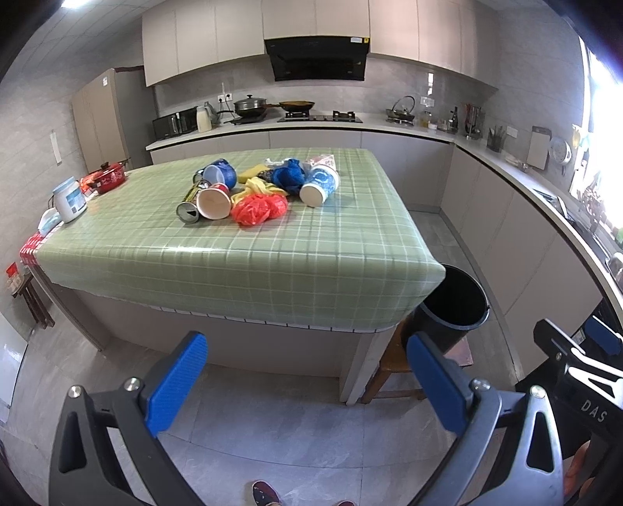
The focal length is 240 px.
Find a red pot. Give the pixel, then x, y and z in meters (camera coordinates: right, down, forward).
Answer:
(107,177), at (-0.900, -0.406, 0.757)

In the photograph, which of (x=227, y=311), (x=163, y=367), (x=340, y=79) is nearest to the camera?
(x=163, y=367)

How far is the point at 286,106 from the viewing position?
180.2 centimetres

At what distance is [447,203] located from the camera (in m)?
1.871

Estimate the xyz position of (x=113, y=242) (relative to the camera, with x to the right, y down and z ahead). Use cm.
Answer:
(-40.8, -5.1, 39.0)

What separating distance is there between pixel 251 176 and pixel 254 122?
1.840 m

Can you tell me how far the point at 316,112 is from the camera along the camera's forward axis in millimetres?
2072

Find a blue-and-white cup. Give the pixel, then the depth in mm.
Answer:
(320, 186), 389 mm

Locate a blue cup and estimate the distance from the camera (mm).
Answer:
(221,175), 447 mm

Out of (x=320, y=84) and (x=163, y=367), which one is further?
(x=320, y=84)

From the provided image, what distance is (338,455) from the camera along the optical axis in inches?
25.51

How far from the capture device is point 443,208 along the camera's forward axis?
1.965 m

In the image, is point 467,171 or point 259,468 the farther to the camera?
point 467,171

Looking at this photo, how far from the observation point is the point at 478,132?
1.713 metres

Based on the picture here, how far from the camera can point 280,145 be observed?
1861mm

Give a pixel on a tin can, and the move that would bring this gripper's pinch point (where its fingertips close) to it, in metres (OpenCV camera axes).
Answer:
(188, 208), offset (-0.212, -0.140, 0.260)

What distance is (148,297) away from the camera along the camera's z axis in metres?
0.408

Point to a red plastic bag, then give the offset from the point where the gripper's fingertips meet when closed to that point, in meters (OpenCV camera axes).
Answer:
(258, 208), offset (-0.072, -0.125, 0.230)

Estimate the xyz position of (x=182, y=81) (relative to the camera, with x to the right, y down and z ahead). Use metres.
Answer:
(-1.381, -2.095, 1.824)

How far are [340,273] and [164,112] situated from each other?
3.109 m

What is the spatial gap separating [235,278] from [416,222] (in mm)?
2058

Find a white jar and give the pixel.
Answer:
[70, 199]

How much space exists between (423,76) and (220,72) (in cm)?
210.4
